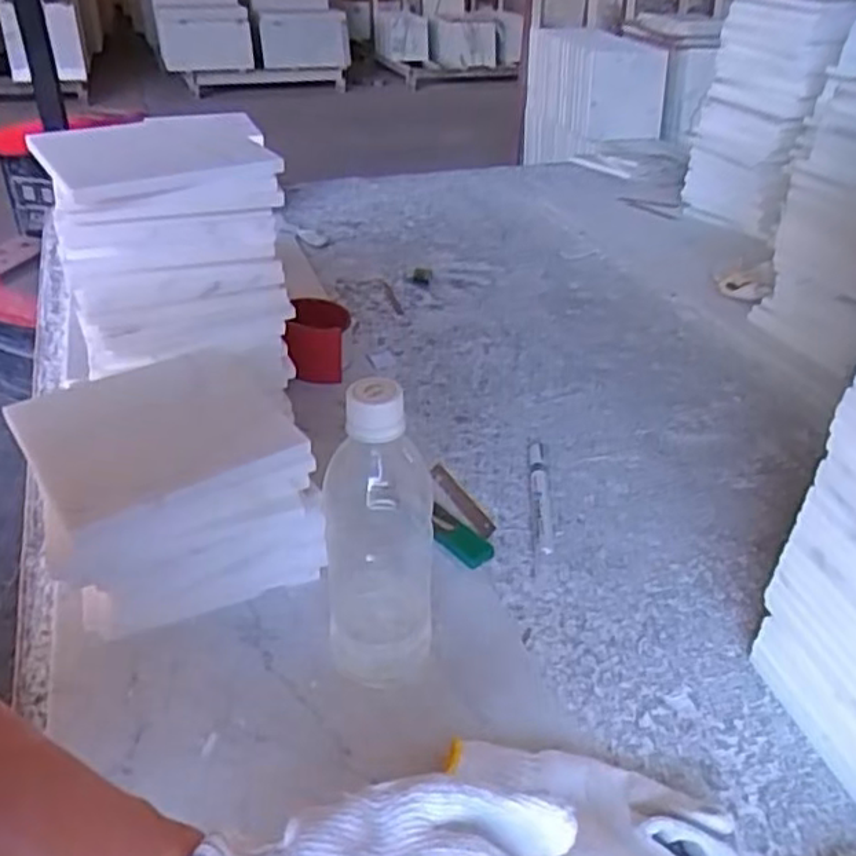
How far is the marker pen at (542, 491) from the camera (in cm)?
67.7
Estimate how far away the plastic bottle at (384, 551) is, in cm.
47.3
